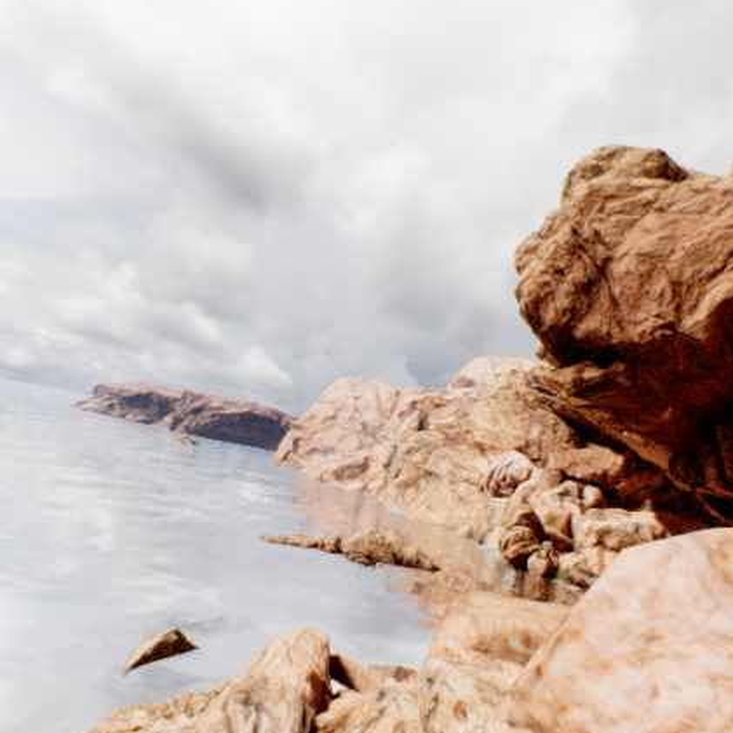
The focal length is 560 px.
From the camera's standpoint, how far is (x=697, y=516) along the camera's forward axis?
69.7 meters

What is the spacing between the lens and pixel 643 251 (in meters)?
35.6

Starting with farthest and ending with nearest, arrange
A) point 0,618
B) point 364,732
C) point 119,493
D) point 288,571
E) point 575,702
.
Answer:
point 119,493 > point 288,571 > point 0,618 > point 364,732 > point 575,702

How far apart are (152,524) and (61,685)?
2939cm

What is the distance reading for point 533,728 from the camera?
29.3ft

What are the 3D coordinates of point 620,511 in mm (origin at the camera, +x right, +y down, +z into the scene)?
(31624, 18280, 68679)

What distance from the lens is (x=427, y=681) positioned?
11.2 metres

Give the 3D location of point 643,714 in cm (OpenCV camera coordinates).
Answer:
(420, 531, 819)

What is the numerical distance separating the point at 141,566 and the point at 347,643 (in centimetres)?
1523

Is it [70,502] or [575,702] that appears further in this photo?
[70,502]

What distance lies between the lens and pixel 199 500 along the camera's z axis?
6561 centimetres

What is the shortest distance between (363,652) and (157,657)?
35.6 feet

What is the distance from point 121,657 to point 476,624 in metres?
18.0

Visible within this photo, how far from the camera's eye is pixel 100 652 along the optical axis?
2323 centimetres

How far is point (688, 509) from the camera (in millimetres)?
70062

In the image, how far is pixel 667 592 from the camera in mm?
8846

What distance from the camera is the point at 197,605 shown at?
3108 centimetres

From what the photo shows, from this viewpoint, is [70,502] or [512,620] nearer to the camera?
[512,620]

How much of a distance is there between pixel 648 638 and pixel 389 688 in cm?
563

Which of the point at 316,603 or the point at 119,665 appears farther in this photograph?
the point at 316,603

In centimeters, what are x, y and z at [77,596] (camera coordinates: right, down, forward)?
(-1536, 1231, 2879)

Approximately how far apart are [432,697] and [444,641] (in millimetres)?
2249

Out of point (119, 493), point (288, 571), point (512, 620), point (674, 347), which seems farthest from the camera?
point (119, 493)
